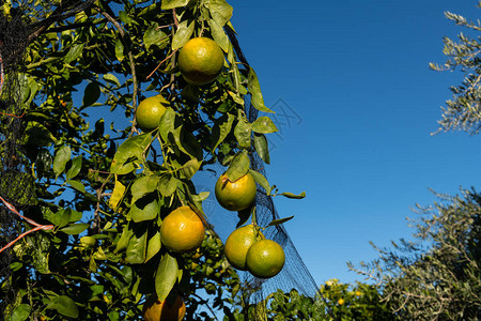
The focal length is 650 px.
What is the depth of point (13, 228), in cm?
107.2
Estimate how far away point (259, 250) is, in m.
1.009
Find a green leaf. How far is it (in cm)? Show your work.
Location: (166, 276)
Endpoints: (160, 300), (170, 256)
Span in the image = sqrt((170 - 160)^2 + (300 - 256)^2) = 45 px
True span: about 6.7 cm
Distance from the camera = focal length * true span / span in the image = 650 * 6.7 / 45 = 96.8 cm
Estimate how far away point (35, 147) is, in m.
1.224
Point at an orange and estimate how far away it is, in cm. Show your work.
Location: (200, 61)
Endpoints: (194, 83), (207, 37)
Span in the image = sqrt((207 - 194)^2 + (83 - 37)^2) = 48 px
True span: about 7.3 cm
Distance from the camera = focal length * true span / span in the image = 650 * 7.3 / 48 = 98.9 cm
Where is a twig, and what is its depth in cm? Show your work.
Location: (129, 61)
Endpoints: (106, 12), (136, 130)
Span in the image = sqrt((136 - 106)^2 + (130 - 12)^2) = 122 px
True span: about 23.5 cm
Distance from the camera = focal length * true span / span in the image = 650 * 23.5 / 122 = 125.2 cm
